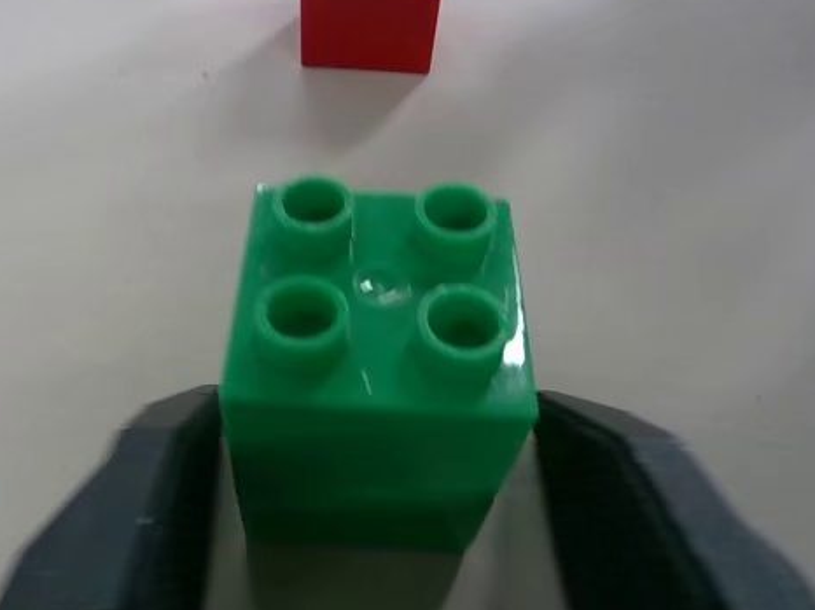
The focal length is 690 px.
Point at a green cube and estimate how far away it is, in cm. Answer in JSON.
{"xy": [378, 394], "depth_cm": 7.4}
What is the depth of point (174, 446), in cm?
8.1
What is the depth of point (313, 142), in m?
0.162
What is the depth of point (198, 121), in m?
0.166
